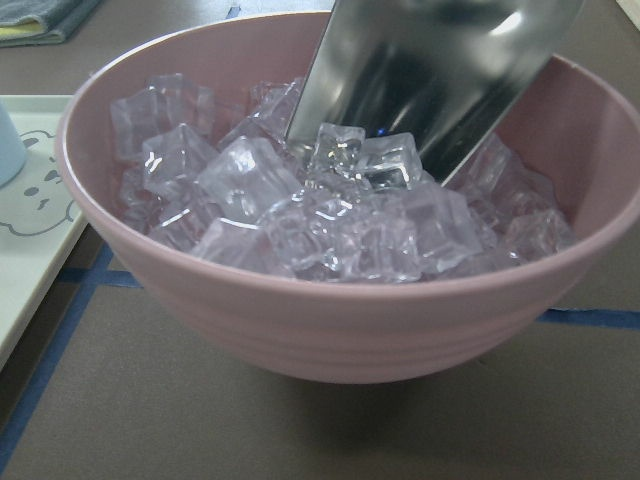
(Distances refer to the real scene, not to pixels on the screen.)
* **the point at [356, 397] ↔ the point at [129, 425] distance:** 3.9in
* **farther item, the point at [506, 315] vs the point at [414, 103]:** the point at [414, 103]
* **the point at [445, 297] camera range:** 4.1in
* **the point at [129, 425] camera range:** 8.0in
* **the point at [219, 26] camera depth:** 8.7in
